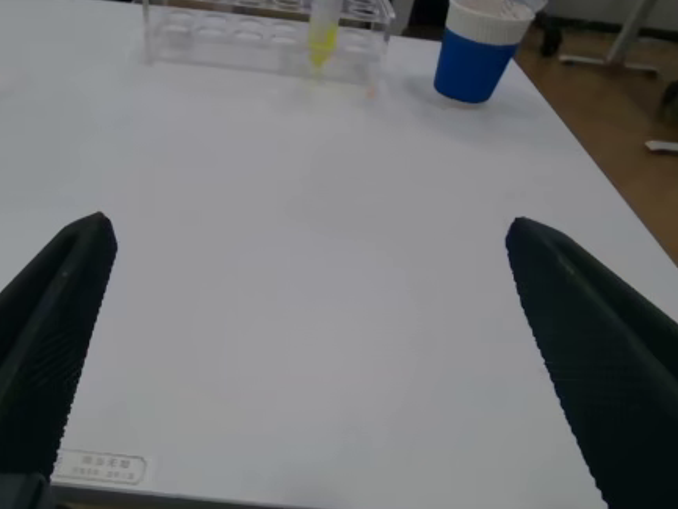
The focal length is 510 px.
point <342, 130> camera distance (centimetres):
46
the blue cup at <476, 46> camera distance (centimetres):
48
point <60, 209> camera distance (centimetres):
32
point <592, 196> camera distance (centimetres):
45
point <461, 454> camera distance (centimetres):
25
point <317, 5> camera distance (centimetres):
48
